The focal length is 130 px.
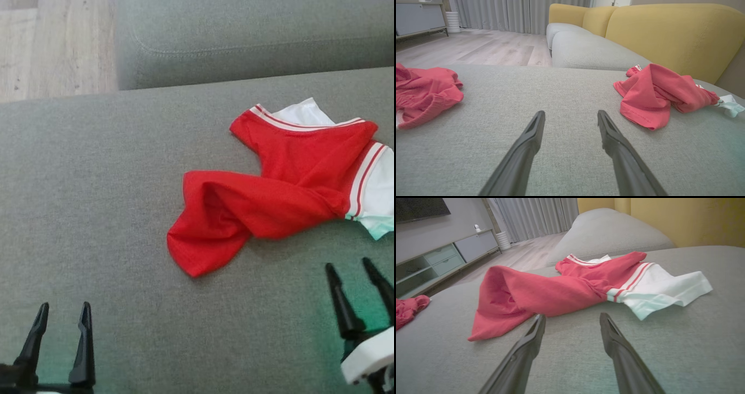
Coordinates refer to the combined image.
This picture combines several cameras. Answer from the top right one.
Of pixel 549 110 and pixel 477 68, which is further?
pixel 477 68

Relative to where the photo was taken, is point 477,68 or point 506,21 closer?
point 477,68

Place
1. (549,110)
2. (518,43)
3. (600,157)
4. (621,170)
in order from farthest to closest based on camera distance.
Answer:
(518,43) > (549,110) > (600,157) > (621,170)

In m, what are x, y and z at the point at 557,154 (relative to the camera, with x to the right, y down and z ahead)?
(-0.016, 0.062, 0.166)

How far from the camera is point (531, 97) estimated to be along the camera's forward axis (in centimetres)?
25.0

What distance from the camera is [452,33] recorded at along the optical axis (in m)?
2.35

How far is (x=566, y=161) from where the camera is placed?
0.526ft

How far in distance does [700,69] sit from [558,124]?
84.2cm

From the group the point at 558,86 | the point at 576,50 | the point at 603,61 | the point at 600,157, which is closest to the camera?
the point at 600,157

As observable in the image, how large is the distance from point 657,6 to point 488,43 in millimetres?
2178

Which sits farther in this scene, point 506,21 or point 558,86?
point 506,21

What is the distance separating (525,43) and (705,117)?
247.0 centimetres

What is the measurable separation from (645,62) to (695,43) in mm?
226

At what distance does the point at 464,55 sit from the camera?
1481mm

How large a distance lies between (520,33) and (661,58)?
313.0 centimetres

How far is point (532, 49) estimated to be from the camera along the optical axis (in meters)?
2.03

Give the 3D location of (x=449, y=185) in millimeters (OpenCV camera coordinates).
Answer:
(-122, 82, 126)

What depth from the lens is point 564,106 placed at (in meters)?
0.24

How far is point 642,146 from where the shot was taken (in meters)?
0.19

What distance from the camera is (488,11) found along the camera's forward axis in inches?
113.53

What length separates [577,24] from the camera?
2.52 m

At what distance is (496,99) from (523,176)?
206 millimetres

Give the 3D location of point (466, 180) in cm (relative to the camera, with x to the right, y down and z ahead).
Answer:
(-10.7, 7.9, 13.2)
